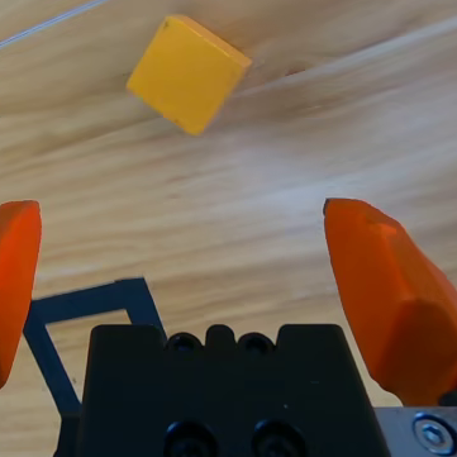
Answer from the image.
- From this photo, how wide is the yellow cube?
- 4.1 cm
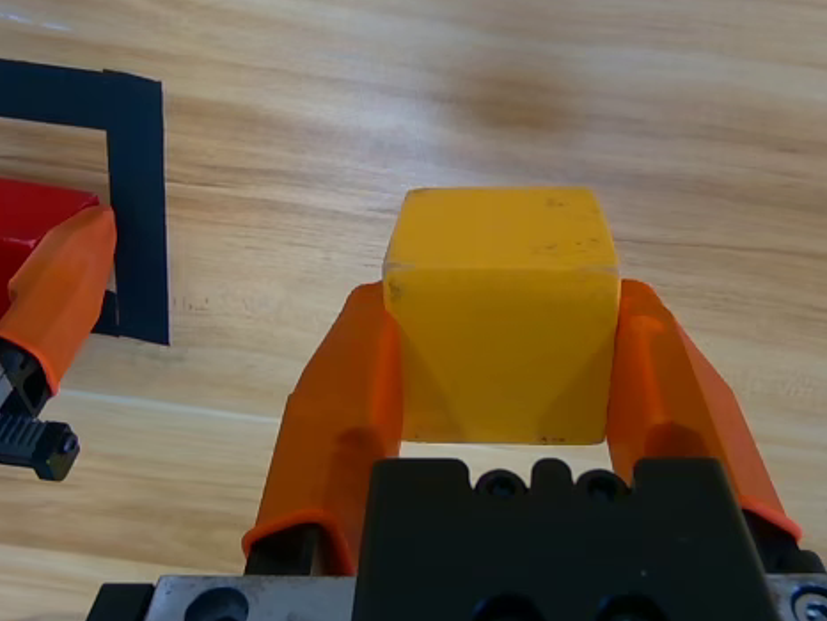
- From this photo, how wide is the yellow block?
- 4.0 cm
